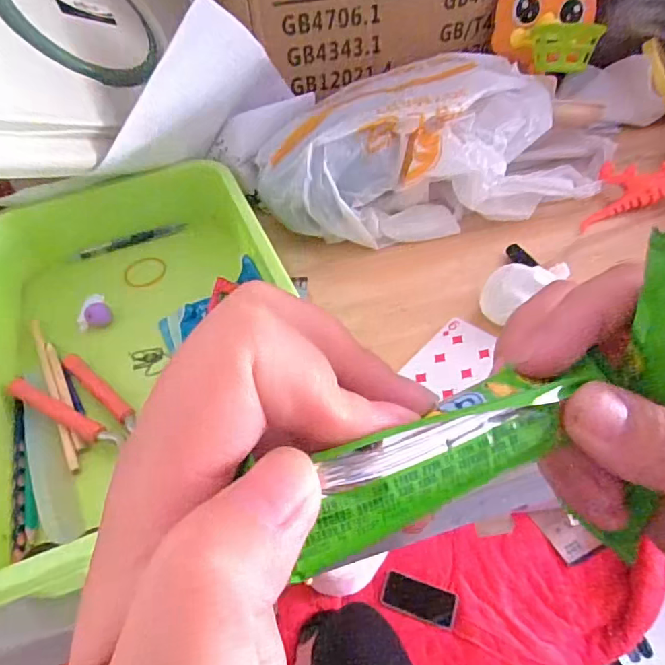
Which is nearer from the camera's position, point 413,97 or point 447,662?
point 413,97

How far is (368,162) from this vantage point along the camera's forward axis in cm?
45.9

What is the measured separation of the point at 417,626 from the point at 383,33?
3.504 ft

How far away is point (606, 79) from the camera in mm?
616

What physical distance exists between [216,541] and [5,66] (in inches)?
18.31

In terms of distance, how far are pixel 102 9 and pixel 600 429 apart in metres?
0.563

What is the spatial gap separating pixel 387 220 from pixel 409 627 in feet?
3.025

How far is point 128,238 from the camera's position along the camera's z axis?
523 millimetres

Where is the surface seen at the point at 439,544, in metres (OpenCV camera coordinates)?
(0.242, 0.478, 1.149)

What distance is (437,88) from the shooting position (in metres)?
0.452

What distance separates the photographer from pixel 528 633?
105.5 cm

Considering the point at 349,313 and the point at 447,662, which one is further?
the point at 447,662

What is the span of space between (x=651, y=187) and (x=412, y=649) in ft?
3.168

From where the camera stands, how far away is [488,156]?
1.465ft

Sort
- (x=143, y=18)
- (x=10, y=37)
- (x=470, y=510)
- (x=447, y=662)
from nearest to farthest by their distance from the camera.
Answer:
(x=470, y=510), (x=10, y=37), (x=143, y=18), (x=447, y=662)

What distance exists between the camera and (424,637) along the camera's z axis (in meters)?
1.046

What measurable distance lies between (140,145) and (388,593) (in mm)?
1024

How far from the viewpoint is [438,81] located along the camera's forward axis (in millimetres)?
456

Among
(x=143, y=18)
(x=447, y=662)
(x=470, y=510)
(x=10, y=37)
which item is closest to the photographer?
(x=470, y=510)

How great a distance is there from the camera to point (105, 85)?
46.1 cm

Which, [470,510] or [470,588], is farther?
[470,588]

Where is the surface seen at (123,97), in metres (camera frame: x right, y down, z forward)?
(-0.192, -0.216, 0.468)

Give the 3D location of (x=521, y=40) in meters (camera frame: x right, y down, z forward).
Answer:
(0.202, -0.312, 0.544)
